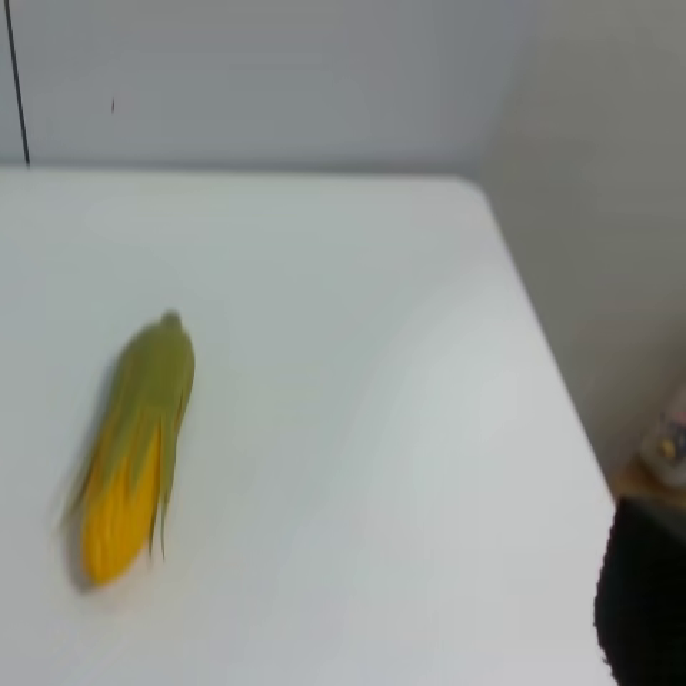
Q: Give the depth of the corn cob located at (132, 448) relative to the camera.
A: 48.4 cm.
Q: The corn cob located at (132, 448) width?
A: 4.8 cm.
